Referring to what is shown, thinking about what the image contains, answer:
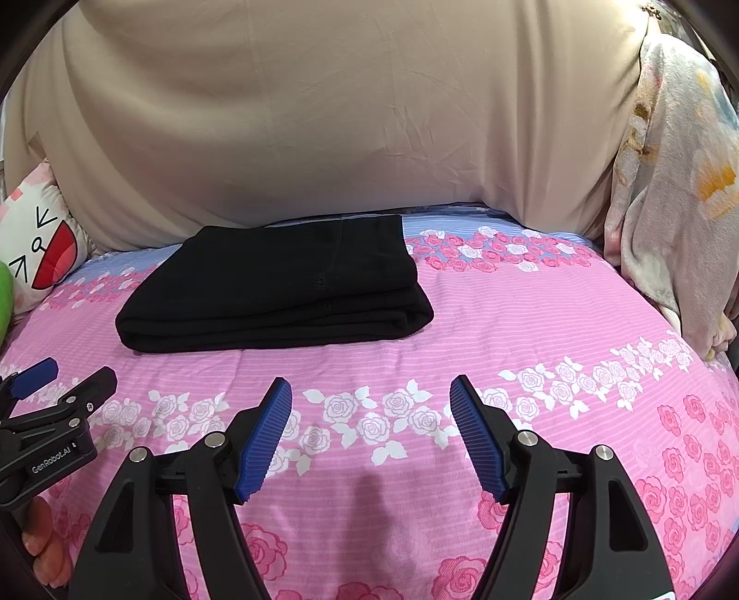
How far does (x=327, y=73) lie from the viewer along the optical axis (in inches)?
10.76

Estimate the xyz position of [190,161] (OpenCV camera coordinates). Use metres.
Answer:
(-0.276, -0.228, 0.330)

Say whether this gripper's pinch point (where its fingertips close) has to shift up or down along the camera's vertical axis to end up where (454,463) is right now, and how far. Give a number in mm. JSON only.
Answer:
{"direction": "down", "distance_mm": 52}

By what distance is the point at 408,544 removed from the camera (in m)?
0.105

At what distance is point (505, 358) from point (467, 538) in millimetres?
148

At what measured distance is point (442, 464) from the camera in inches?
5.67

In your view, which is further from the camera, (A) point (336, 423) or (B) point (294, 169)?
(B) point (294, 169)

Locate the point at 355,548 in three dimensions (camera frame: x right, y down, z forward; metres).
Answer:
(-0.008, 0.117, 0.104)

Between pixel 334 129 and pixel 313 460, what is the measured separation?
0.379 m

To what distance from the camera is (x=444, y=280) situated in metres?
0.323

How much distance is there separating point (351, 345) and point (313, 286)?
0.057 metres

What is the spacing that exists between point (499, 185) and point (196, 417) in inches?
20.68

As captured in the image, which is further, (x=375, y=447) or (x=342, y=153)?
(x=342, y=153)

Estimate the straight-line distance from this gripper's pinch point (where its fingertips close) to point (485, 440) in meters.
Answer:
0.064

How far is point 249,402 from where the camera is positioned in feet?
0.598

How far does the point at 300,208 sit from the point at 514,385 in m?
0.407

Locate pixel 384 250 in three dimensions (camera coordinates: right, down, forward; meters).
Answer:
(0.013, -0.055, 0.261)

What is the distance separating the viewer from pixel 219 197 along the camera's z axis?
399 mm

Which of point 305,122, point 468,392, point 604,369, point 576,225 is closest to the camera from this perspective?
point 468,392

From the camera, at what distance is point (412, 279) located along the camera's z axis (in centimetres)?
22.5

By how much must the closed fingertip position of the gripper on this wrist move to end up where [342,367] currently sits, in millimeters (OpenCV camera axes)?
(-23, 7, 84)

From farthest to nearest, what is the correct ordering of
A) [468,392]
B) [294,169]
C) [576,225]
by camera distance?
[576,225] > [294,169] > [468,392]

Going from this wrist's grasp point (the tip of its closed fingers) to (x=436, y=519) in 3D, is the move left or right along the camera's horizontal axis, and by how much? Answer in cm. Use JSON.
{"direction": "right", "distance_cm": 3.3}

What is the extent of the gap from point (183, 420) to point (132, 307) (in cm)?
13.2

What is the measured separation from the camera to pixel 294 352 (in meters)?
0.228

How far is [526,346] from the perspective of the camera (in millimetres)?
224

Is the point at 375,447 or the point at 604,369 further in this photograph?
the point at 604,369
